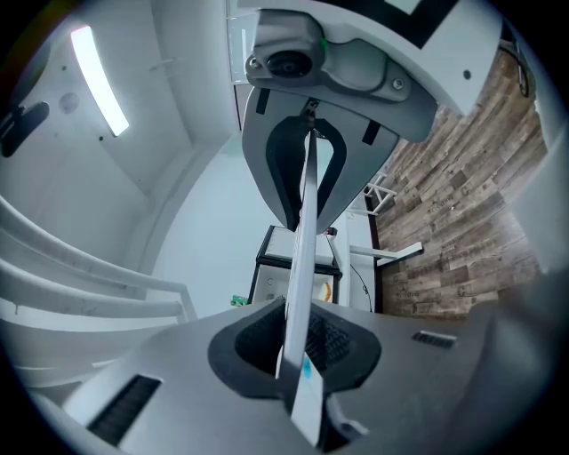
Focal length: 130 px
Q: The spot at 366,223 nearer to the lens than the spot at 403,169?
A: no
Q: i need the depth for the spot at 322,223
Tell me briefly.
A: 0.10 m or so.
Q: From this vantage point, how far off is the spot at 191,156? Tell me briefly.
A: Roughly 2.17 m from the viewpoint.
Q: closer to camera: the spot at 226,144 or the spot at 162,253? Tell me briefly.
A: Going with the spot at 162,253.
